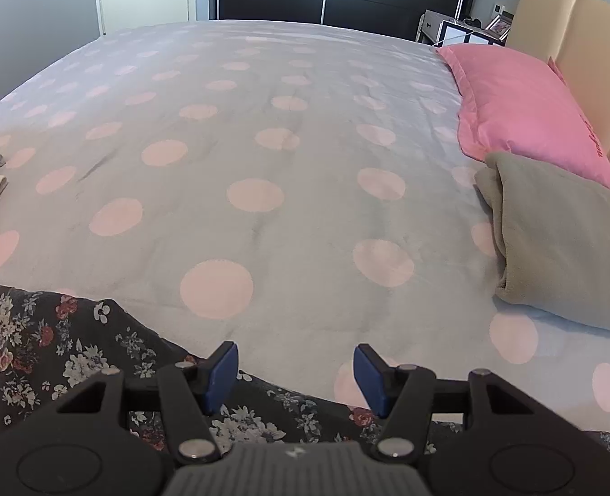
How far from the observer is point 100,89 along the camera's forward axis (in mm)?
665

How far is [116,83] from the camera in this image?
68.9cm

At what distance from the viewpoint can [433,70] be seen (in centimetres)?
93.4

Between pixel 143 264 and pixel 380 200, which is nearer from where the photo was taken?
pixel 143 264

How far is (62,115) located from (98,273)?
0.52m

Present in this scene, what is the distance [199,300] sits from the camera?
0.32 meters

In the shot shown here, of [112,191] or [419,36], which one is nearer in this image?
[112,191]

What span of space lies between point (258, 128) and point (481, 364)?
476 millimetres

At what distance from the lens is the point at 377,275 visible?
358mm

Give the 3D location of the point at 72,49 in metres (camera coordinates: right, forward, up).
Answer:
(-1.508, 1.558, 1.339)

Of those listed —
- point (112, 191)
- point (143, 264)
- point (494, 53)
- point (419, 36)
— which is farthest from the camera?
point (419, 36)

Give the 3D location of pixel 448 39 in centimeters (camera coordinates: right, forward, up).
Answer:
(65.9, 126.6, 98.2)

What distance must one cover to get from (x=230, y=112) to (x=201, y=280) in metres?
0.37

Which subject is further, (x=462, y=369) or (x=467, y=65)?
(x=467, y=65)

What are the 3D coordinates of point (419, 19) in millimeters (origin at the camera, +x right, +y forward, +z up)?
(735, 1745, 1488)

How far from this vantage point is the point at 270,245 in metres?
0.37

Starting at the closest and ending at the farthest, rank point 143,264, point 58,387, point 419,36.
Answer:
point 58,387 → point 143,264 → point 419,36

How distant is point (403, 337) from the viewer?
31.0 cm

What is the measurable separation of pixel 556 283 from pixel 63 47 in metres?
2.53

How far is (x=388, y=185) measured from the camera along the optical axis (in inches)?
18.41

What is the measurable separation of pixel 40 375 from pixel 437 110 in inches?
32.83

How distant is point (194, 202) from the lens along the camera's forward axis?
0.41 m

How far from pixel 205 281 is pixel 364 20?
7.100ft
